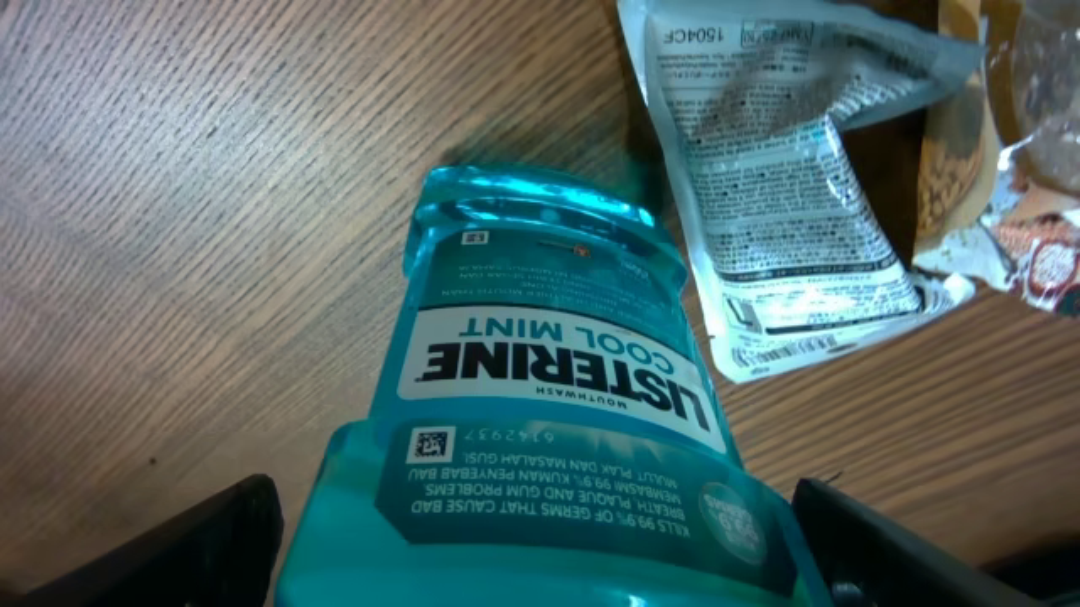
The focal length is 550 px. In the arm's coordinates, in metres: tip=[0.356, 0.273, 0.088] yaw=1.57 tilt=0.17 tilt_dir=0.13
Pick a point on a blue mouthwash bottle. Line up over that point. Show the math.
Blue mouthwash bottle: at (534, 483)
Spot straight below the gripper: (529, 237)
Offset right in the image ≈ 0.000 m
Offset up in the image ≈ 0.027 m (as if seen from straight overhead; perspective puts the point's pixel below the landing spot)
Image right, in the arm's axes = (cos(yaw), sin(yaw)) = (cos(1.57), sin(1.57)) = (0.001, 1.000)
Image up, in the arm's axes = (-sin(yaw), cos(yaw)) = (-1.000, 0.001)
Move = offset right × image right + offset up × image up = 0.000 × (0.001, 1.000) + 0.027 × (-1.000, 0.001) = (-0.027, 0.000) m
Goal = tip + move = (0.356, 0.273) + (-0.027, 0.000) = (0.329, 0.273) m
Length of the move = √((-0.027)² + 0.000²) = 0.027 m
Lined up before the move (within 0.02 m)? 0.027 ≥ 0.02, so no
